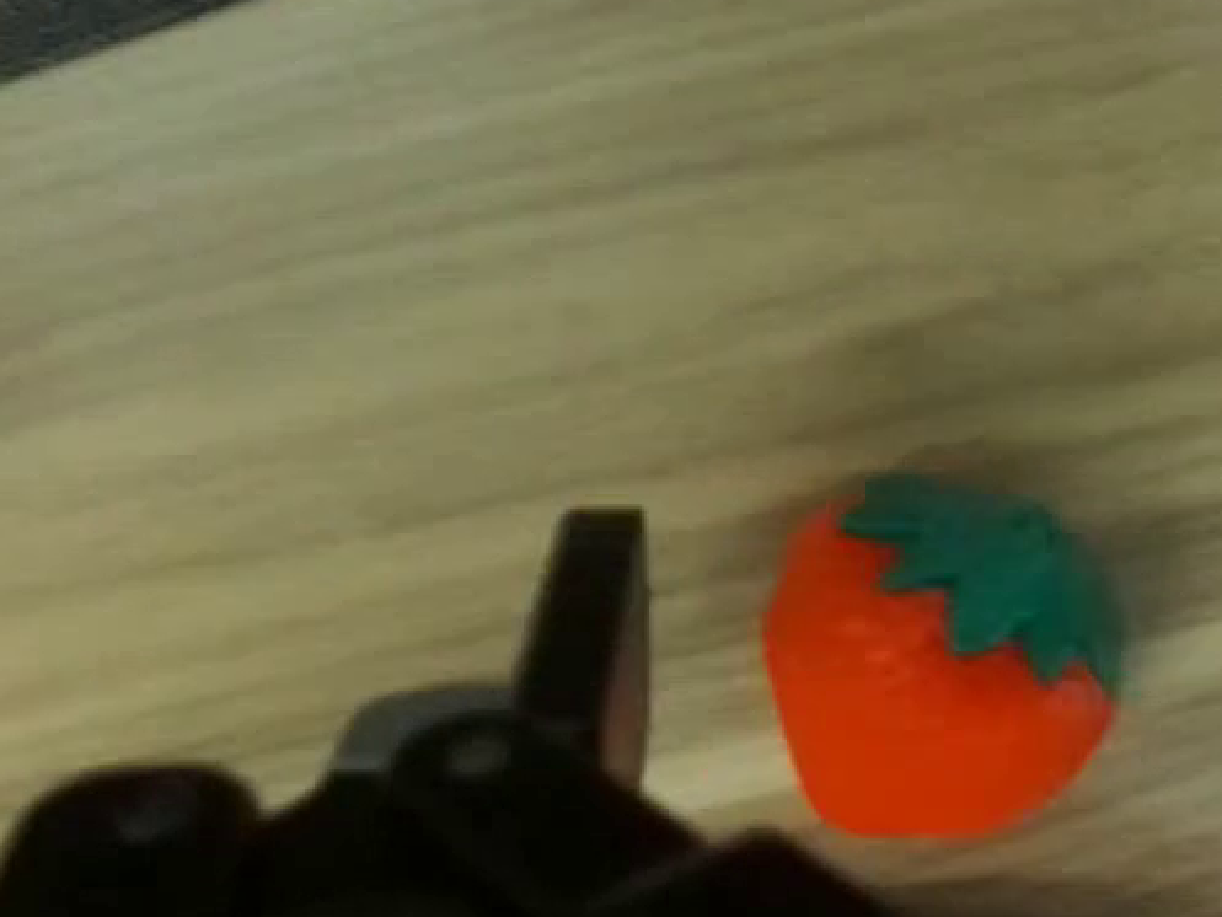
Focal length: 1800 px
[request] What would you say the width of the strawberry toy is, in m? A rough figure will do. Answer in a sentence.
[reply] My estimate is 0.04 meters.
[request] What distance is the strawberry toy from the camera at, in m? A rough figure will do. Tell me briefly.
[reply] Around 0.21 meters.
